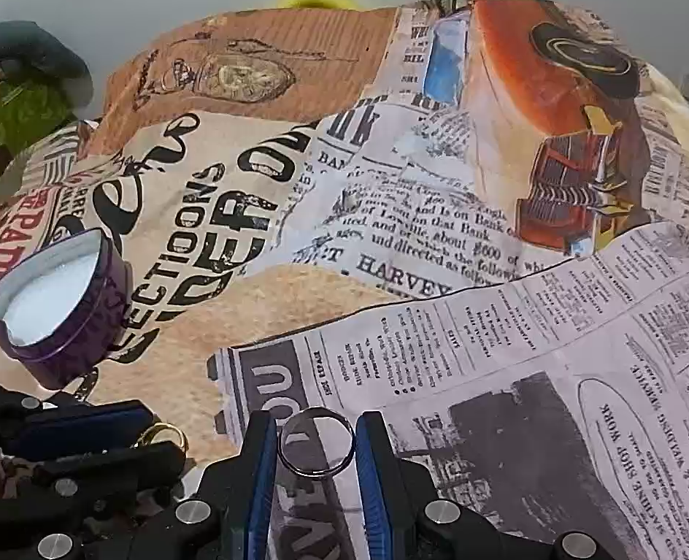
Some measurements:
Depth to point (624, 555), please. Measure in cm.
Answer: 12.3cm
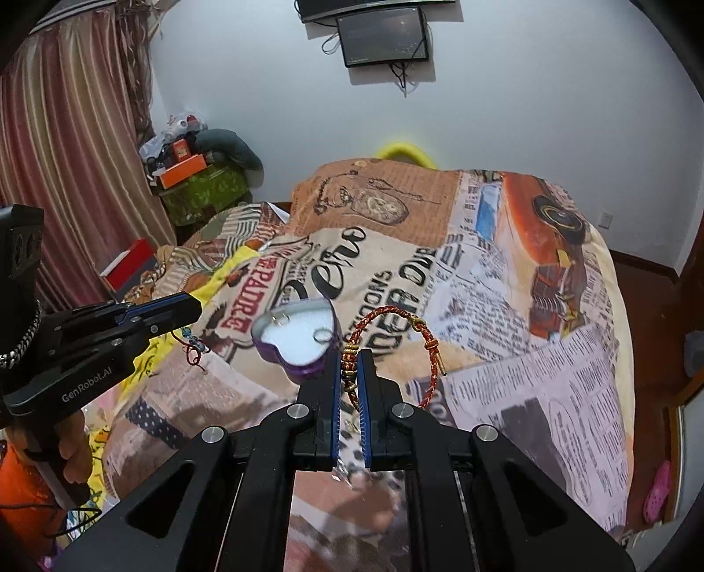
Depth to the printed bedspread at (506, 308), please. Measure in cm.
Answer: 31.5cm
